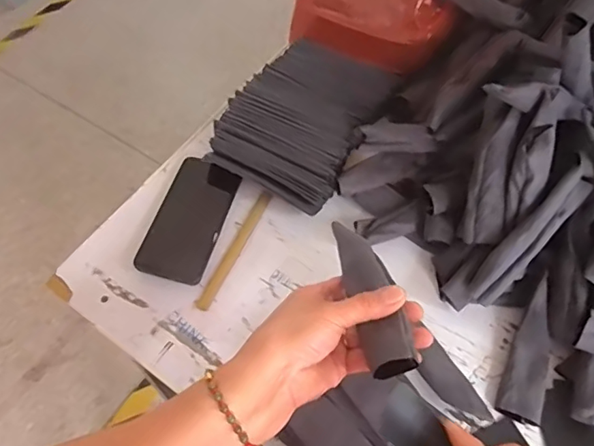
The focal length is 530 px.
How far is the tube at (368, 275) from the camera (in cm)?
42.0
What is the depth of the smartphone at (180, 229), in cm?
61.7
